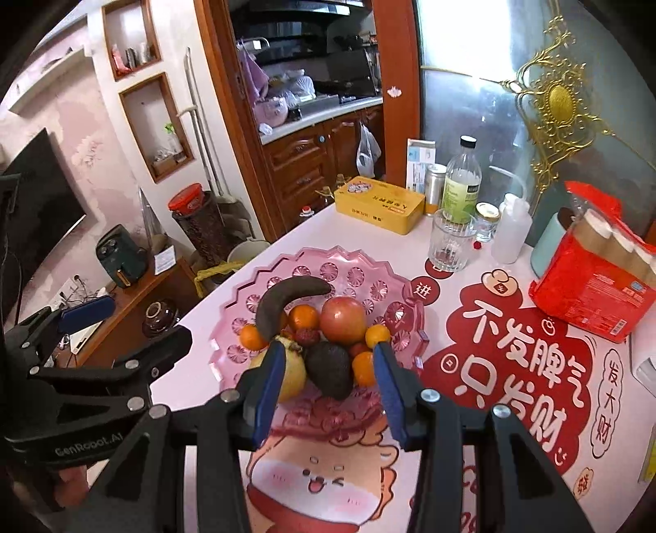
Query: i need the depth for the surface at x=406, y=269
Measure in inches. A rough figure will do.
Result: 17 inches
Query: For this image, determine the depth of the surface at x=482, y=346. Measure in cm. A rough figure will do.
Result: 31 centimetres
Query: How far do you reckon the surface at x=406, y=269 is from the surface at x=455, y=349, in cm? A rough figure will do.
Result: 17 centimetres
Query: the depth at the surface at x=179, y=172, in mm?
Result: 1155 millimetres
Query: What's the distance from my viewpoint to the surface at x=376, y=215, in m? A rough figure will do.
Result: 0.50 metres
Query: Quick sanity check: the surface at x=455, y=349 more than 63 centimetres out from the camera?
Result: No
